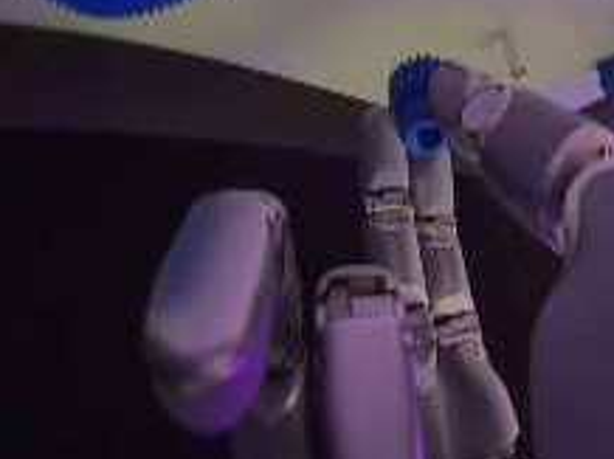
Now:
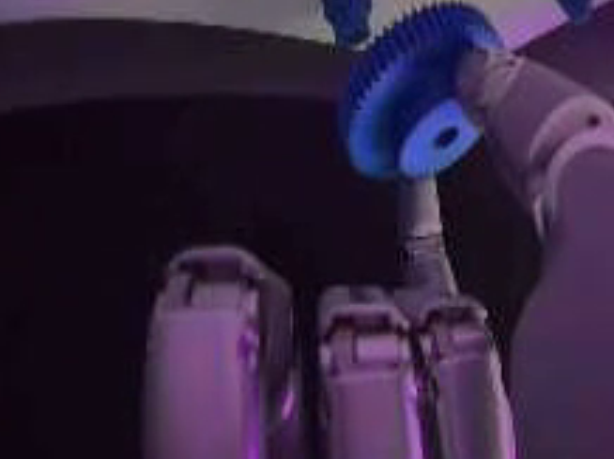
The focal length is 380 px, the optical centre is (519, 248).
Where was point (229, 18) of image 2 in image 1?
[334, 80]
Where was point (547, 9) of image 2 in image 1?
[589, 89]
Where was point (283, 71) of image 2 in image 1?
[353, 133]
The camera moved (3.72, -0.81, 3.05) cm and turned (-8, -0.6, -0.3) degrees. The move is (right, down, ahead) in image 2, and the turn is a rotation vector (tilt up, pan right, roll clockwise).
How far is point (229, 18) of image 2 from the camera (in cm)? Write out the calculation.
In image 1: (334, 80)
Lens distortion: too large to triangulate
Depth by eye ~ 12.2 cm
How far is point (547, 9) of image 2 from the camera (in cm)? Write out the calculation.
In image 1: (589, 89)
Lens distortion: too large to triangulate
Depth by eye ~ 23.2 cm
